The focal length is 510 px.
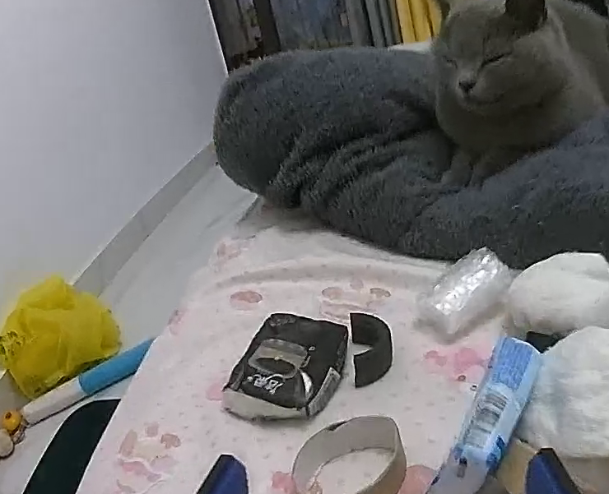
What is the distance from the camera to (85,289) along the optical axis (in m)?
1.449

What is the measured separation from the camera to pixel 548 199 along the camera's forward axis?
1.039ft

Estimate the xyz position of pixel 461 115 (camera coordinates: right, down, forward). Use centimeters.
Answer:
(12.3, -11.0, 39.0)

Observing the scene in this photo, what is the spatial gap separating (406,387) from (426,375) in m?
0.015

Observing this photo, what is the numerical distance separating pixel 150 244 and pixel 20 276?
0.554 m

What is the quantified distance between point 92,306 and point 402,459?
1180mm

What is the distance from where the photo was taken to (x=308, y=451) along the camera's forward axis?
0.224 meters

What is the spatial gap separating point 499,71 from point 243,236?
10.95 inches

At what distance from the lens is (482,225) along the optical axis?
1.137 ft

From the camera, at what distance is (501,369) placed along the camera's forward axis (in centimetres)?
19.4

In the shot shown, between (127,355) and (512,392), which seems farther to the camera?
(127,355)

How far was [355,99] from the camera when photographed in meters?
0.415

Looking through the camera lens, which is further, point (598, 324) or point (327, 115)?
point (327, 115)

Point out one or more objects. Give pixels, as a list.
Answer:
- cardboard ring (350,470)

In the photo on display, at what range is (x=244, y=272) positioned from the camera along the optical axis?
411 mm

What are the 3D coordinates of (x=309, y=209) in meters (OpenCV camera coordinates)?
(0.004, -0.034, 0.452)

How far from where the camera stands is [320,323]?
30.9 centimetres

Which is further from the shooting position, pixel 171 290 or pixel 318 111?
pixel 171 290
